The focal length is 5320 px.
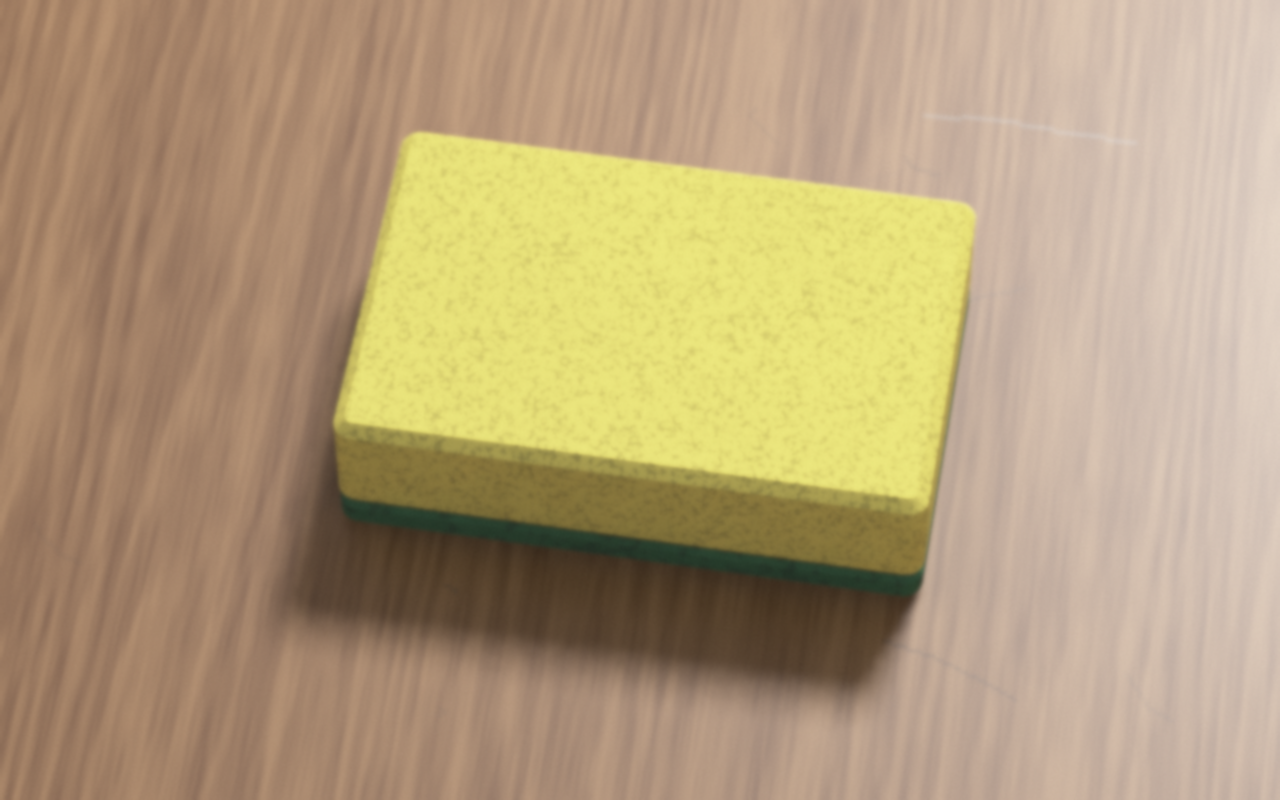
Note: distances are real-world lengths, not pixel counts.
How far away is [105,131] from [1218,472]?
213 millimetres

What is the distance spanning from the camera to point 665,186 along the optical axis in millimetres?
931

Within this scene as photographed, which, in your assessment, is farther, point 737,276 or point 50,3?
point 50,3

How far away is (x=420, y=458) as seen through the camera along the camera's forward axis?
90.5 centimetres

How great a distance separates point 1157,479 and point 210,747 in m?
0.172

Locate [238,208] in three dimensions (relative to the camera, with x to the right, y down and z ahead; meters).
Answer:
(-0.073, -0.035, 0.965)

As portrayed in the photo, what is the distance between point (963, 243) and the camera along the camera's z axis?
0.925 meters

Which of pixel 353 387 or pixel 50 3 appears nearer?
pixel 353 387

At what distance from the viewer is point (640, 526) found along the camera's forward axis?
0.911 m

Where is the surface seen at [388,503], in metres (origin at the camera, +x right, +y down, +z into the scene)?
(-0.043, 0.018, 0.918)

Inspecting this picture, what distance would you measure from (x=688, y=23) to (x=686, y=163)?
3.3 centimetres

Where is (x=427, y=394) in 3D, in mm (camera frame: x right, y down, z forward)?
(-36, -1, 906)

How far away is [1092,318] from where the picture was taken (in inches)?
37.39

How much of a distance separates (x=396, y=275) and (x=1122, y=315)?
13.2 cm

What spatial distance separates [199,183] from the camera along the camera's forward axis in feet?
3.177

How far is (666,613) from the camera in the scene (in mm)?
915

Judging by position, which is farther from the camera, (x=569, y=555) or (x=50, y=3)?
(x=50, y=3)

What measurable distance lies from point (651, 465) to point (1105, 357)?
0.312 feet

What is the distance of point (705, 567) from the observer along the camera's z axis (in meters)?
0.918

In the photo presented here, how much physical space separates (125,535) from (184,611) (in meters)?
0.019

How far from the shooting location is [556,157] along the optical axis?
0.935 metres
